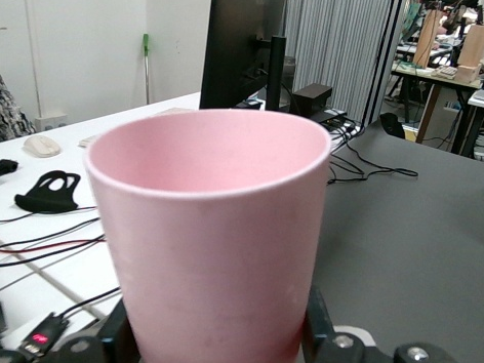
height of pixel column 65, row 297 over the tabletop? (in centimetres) 0.0 centimeters
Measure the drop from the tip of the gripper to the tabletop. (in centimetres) 33.3 centimeters
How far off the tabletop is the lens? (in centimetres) 46.2 centimeters
